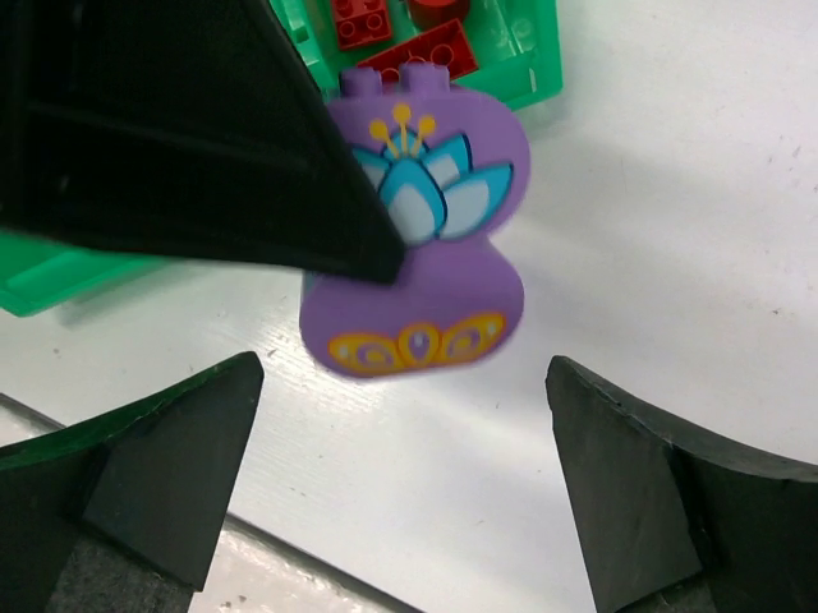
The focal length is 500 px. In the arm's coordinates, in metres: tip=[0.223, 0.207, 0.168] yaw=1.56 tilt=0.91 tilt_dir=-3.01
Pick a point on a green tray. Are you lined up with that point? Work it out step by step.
Green tray: at (531, 58)
Going straight down, the gripper lands at: (401, 365)
Error right in the image: about 0.042 m
Error up in the image: about 0.144 m
Image right, in the arm's axes = (cos(yaw), sin(yaw)) = (cos(1.56), sin(1.56)) = (0.011, 1.000)
Image up, in the arm's axes = (-sin(yaw), cos(yaw)) = (-1.000, 0.011)
Move = error right * image right + error up * image up = 0.042 * (0.011, 1.000) + 0.144 * (-1.000, 0.011) = (-0.144, 0.044) m
Target = tip + move = (0.223, 0.207) + (-0.144, 0.044) = (0.079, 0.251) m
Length of the move = sqrt((-0.144)^2 + 0.044^2) = 0.151 m
Lined up (within 0.02 m)? 0.151 >= 0.02, so no
